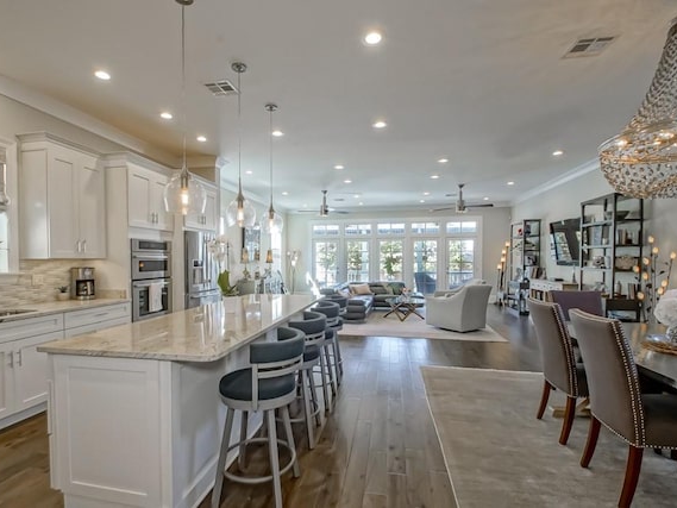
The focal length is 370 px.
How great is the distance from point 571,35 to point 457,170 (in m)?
4.16

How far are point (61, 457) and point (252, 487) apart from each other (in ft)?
3.45

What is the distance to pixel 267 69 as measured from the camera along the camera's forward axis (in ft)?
10.1

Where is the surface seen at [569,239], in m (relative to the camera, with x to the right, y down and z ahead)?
(4.40, -0.27, 7.12)

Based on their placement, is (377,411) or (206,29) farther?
(377,411)

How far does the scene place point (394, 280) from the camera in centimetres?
1149

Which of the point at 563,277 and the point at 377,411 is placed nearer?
the point at 377,411

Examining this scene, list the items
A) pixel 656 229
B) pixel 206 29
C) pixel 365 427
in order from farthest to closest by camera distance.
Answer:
pixel 656 229, pixel 365 427, pixel 206 29

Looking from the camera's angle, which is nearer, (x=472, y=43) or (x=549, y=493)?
(x=549, y=493)

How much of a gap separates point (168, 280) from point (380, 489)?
3.79 meters

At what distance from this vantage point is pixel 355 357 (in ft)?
16.4

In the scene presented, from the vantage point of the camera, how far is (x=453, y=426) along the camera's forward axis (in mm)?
2999

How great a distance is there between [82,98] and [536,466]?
498cm

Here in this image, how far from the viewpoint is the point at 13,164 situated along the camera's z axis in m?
3.37

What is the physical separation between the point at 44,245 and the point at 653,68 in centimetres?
562

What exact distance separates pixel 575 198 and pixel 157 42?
7260mm

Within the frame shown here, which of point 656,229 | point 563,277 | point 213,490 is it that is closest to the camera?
point 213,490

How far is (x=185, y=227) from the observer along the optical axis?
16.3ft

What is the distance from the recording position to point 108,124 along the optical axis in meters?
4.29

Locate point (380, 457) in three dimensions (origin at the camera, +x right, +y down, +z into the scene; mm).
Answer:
(286, 1407, 2545)

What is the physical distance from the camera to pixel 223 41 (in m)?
2.66

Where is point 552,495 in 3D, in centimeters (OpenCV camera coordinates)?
(124, 140, 216)

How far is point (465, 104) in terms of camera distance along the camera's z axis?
381 centimetres
